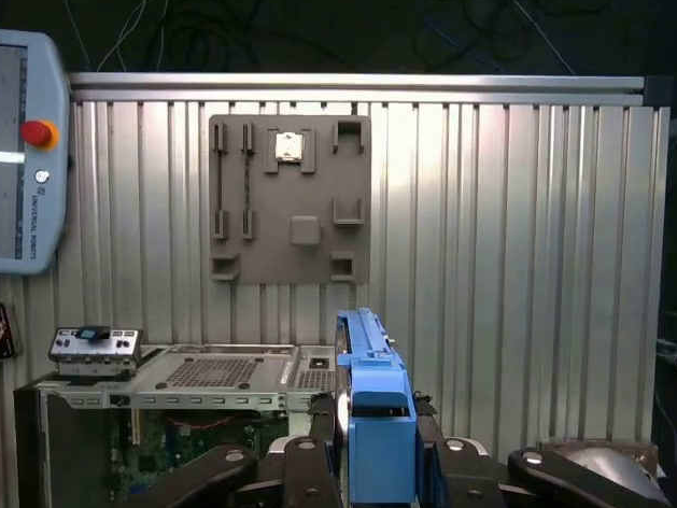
The estimated depth of point x=572, y=305 from the camera is 571 mm.
The estimated depth of point x=477, y=219 from the camera is 563 mm.
The estimated depth of point x=616, y=420 from the camera is 581 mm.
The estimated depth of point x=385, y=265 from the camera is 566 mm.
The estimated depth of point x=70, y=471 from the camera is 450 mm.
The estimated depth of point x=664, y=39 from the camera is 1359 mm.
